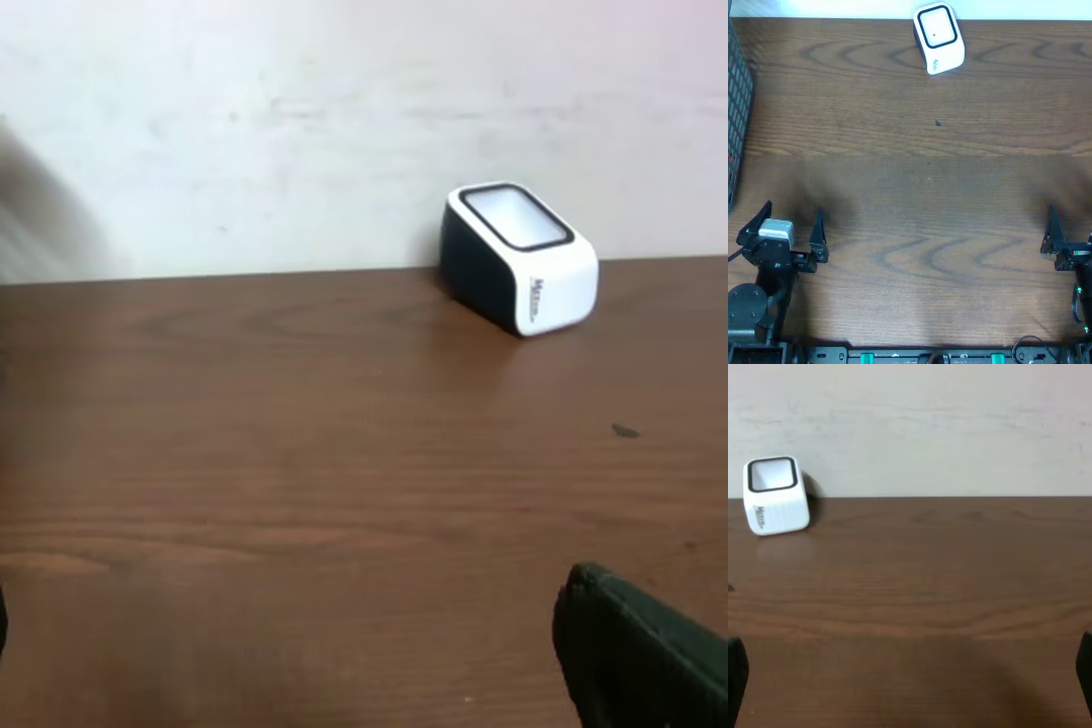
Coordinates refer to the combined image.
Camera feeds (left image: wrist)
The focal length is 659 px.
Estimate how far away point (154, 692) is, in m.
0.260
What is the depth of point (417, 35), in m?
0.536
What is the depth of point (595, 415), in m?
0.424
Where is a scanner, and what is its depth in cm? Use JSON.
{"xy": [520, 257], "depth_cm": 49.2}
